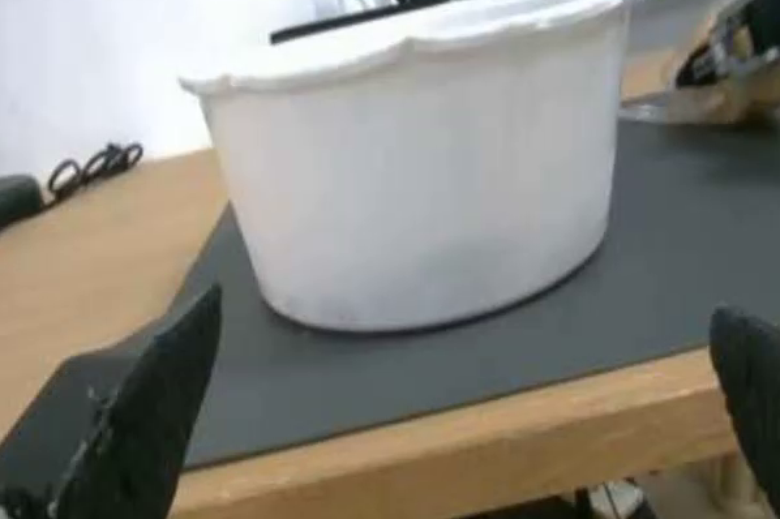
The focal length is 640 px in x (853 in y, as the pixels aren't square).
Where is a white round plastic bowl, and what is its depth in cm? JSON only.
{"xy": [416, 159], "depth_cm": 26.6}
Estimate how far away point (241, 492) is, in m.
0.25
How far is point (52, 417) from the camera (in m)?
0.09
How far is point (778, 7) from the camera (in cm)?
43.2
